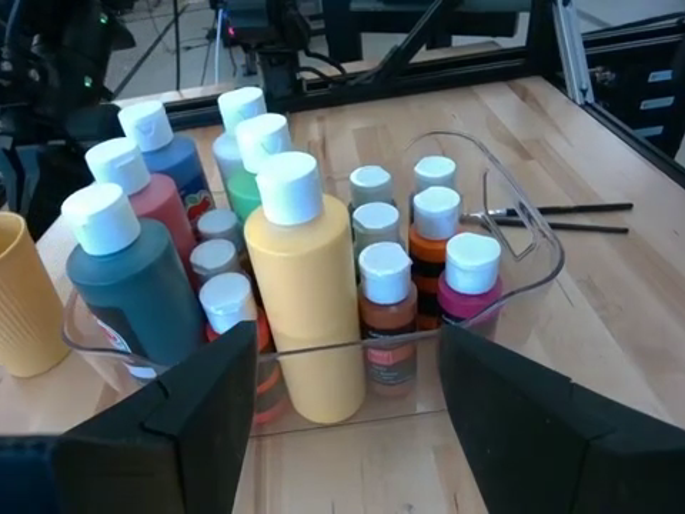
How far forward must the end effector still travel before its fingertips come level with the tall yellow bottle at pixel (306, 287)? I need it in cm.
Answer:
About 9.9 cm.
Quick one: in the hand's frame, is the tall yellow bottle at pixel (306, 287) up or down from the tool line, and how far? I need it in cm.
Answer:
2.9 cm down.
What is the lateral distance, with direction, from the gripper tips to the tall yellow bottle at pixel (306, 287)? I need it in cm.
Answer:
1.1 cm to the left.
